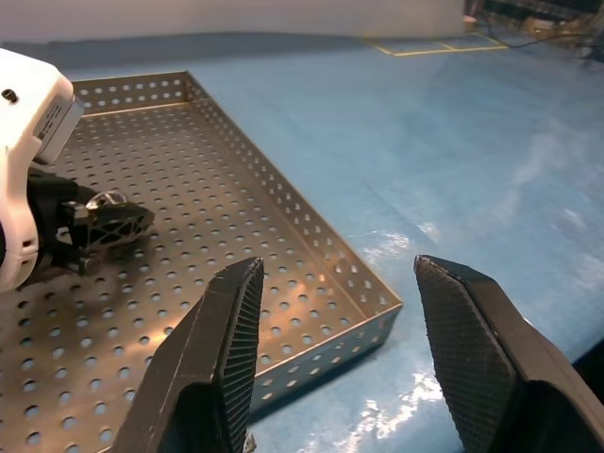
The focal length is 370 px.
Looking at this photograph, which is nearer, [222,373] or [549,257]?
[222,373]

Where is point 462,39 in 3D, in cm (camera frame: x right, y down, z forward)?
(42.4, -47.2, 94.0)

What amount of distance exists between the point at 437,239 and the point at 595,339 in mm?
137

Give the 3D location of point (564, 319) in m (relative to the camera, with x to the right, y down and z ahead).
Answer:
(0.208, 0.073, 0.286)

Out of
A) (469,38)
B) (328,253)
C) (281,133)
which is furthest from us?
(469,38)

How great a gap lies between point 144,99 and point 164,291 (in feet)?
0.88

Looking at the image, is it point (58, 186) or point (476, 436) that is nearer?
point (476, 436)

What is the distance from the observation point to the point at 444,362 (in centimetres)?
8.6

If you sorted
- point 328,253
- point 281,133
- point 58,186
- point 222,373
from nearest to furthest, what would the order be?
point 222,373
point 58,186
point 328,253
point 281,133

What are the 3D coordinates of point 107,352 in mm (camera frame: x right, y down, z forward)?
(-110, 74, 217)

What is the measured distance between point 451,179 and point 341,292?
22.9 centimetres

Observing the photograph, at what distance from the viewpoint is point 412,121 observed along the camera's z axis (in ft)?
1.73

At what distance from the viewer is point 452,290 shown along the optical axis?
0.08m

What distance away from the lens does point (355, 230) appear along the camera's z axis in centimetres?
33.1

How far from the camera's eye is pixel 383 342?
24.7 cm

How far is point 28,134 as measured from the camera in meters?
0.16

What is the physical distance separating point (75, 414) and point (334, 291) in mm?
168

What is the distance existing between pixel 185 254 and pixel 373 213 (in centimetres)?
17.5

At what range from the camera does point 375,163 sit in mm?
427

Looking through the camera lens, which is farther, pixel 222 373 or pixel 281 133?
pixel 281 133

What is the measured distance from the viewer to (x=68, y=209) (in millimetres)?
211

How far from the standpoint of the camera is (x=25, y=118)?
15.6 cm

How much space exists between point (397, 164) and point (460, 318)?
373mm
